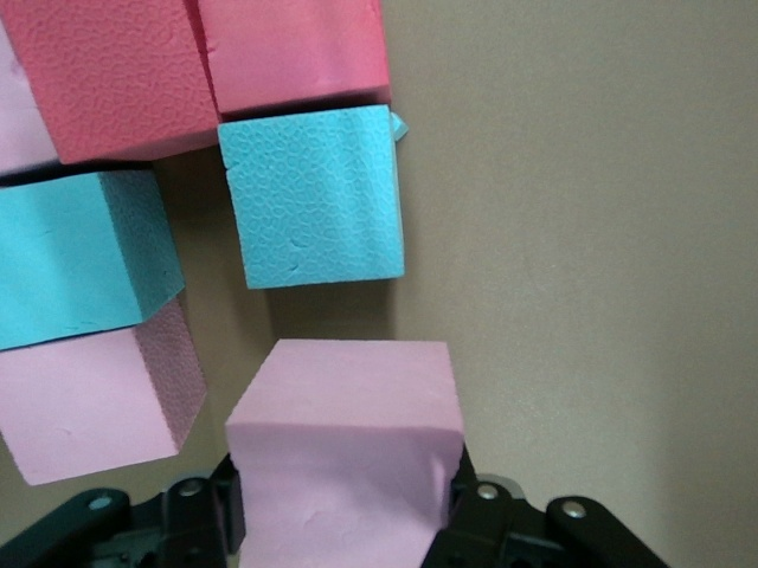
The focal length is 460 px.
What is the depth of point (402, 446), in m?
0.12
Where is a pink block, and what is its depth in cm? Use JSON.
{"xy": [101, 401], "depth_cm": 18.2}
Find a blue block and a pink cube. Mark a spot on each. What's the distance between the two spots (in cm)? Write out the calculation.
Blue block: pixel (88, 253), depth ≈ 16.7 cm
Pink cube: pixel (277, 52), depth ≈ 14.8 cm
Difference in the image plane ≈ 9.8 cm
Depth difference = 16.7 - 14.8 = 1.9 cm
Total distance = √(difference in the image plane² + depth difference²) = √(9.8² + 1.9²) = 10.0 cm
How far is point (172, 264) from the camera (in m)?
0.22
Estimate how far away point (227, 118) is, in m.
0.16
